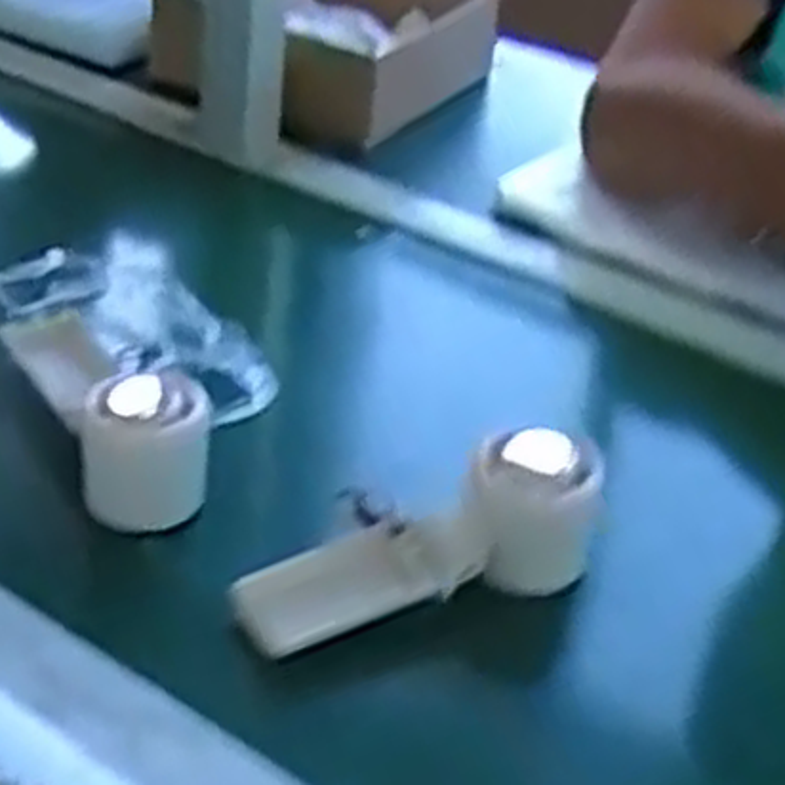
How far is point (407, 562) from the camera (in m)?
0.602
